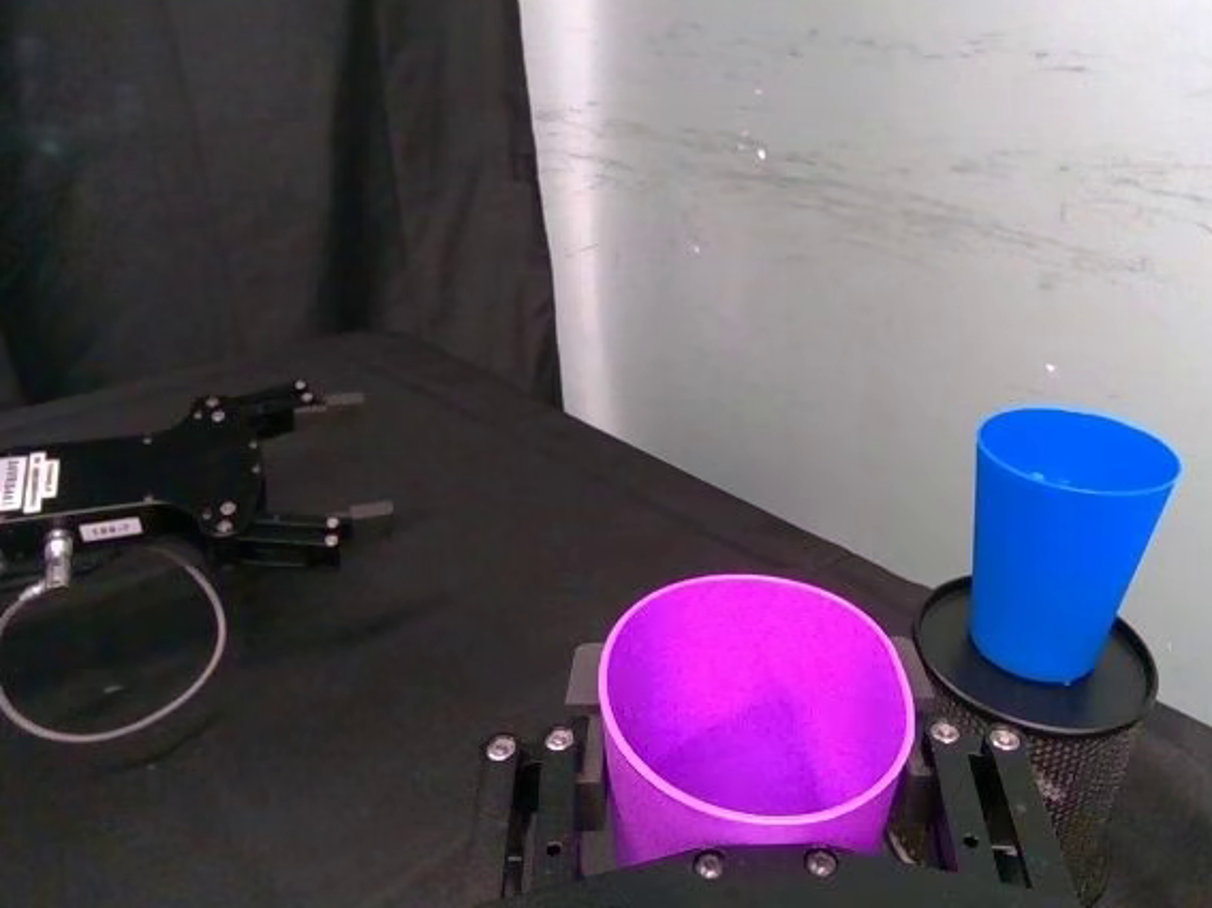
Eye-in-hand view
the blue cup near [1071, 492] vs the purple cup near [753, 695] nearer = the purple cup
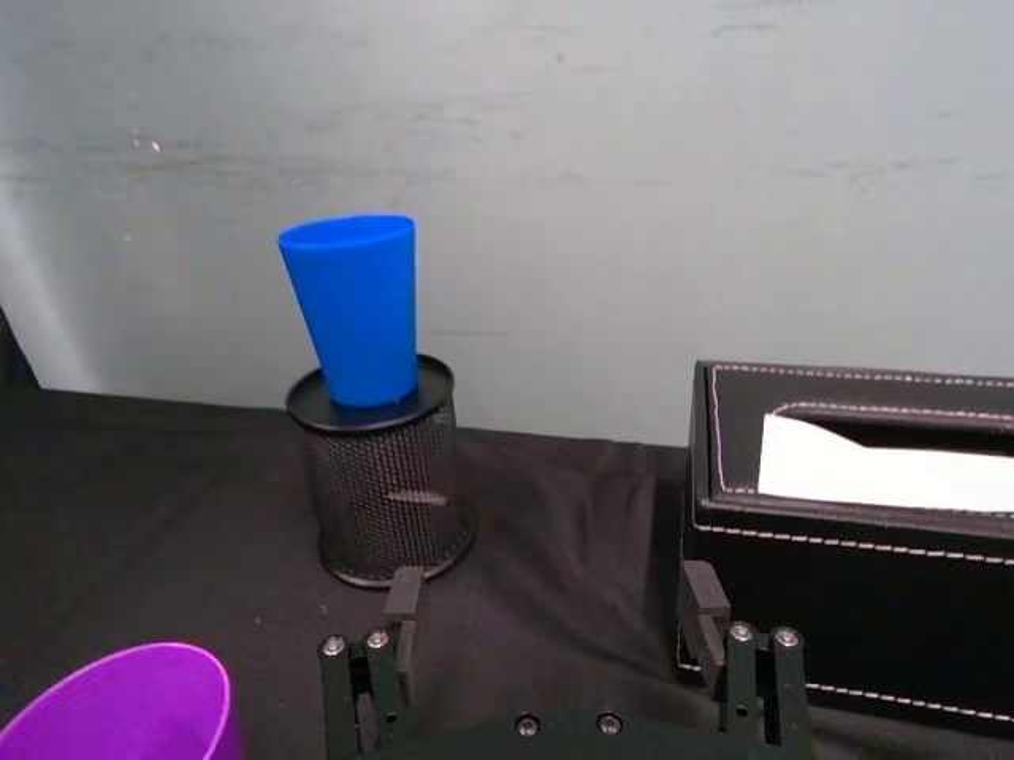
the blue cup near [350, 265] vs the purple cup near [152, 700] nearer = the purple cup
